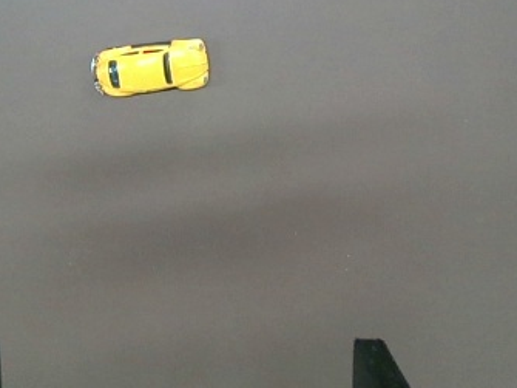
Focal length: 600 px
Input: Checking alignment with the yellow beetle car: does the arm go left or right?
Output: Left.
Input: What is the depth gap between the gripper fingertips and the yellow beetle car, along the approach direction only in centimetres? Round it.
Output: 40 centimetres.
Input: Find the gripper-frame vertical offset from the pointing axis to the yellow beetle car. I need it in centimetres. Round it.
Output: Up by 8 centimetres.
